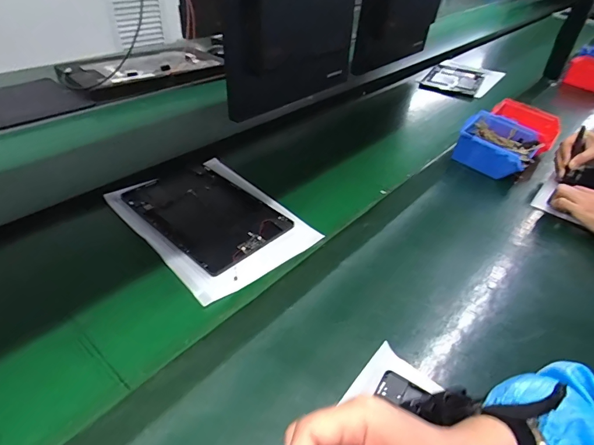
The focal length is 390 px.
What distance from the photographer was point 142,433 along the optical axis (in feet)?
1.147

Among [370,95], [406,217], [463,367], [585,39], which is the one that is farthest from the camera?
[585,39]

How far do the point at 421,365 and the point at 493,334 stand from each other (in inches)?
4.01

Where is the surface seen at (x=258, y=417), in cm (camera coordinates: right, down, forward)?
(-3.6, 18.6, 37.2)

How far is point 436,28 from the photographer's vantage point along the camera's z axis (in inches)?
53.80

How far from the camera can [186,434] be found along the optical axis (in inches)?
13.77

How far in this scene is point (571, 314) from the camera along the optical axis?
487mm

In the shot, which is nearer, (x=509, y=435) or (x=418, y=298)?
(x=509, y=435)

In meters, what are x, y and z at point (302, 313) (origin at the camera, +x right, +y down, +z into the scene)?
(0.007, 0.110, 0.469)

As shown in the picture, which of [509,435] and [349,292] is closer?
[509,435]

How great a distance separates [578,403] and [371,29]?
1.013 metres

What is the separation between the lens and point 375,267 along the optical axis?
538 mm

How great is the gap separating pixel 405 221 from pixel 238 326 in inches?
12.32

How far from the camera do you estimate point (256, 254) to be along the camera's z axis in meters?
0.549

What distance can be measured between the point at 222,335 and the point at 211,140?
1.865 feet

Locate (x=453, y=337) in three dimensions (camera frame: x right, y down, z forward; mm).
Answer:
(182, 134, 455)

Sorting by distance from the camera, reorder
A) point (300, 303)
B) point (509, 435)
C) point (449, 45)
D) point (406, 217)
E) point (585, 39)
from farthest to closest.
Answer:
1. point (449, 45)
2. point (585, 39)
3. point (406, 217)
4. point (300, 303)
5. point (509, 435)

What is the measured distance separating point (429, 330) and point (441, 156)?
38.3 centimetres

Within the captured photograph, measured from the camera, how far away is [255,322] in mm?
456

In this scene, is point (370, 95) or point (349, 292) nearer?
point (349, 292)

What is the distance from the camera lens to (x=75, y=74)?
1.018 meters

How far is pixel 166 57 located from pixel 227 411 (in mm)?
1033

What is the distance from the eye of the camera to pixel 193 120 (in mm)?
912
